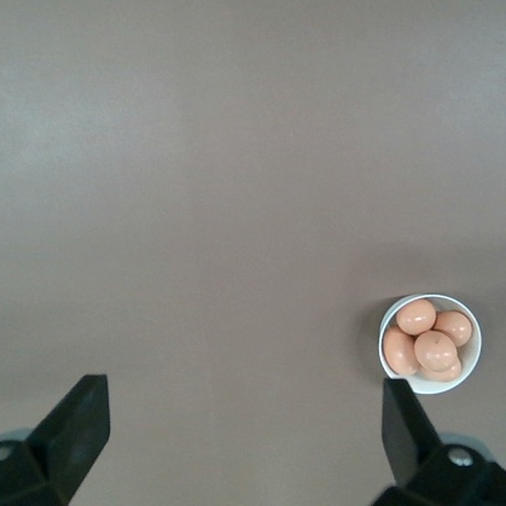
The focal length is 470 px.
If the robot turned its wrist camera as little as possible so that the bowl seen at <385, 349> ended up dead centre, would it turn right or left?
right
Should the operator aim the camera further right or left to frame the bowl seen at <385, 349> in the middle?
right
